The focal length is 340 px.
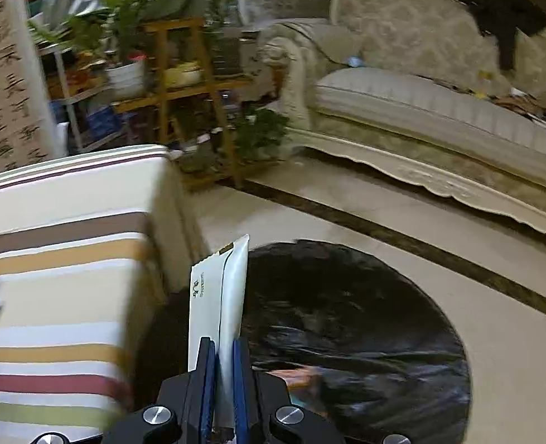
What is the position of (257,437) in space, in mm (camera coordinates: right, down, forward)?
(-2, 50, 70)

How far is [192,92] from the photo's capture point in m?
1.243

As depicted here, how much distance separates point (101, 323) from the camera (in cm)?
18.6

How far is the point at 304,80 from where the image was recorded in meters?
1.519

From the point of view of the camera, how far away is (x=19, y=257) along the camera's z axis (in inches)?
9.41

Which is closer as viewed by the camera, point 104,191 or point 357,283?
point 104,191

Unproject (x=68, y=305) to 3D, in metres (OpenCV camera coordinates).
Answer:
(-0.136, 0.054, 0.197)

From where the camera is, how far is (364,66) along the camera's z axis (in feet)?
5.857

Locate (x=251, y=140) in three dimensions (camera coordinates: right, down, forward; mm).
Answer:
(-86, -356, 1473)

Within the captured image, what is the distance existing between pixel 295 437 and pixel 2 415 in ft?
0.574

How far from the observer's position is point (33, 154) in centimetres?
97.4

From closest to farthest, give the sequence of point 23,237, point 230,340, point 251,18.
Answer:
point 230,340
point 23,237
point 251,18

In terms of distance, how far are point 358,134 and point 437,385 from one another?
55.58 inches

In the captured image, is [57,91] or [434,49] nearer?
[57,91]

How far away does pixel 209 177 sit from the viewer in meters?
1.524

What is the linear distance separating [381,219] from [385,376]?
3.855 feet

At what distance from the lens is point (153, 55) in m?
1.271

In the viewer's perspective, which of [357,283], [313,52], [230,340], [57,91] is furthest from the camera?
[313,52]

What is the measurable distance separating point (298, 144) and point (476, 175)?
0.865 m

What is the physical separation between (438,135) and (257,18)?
2.186m

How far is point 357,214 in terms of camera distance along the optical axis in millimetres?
1407

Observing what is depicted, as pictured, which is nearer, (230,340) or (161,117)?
(230,340)

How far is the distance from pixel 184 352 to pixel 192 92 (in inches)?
45.93
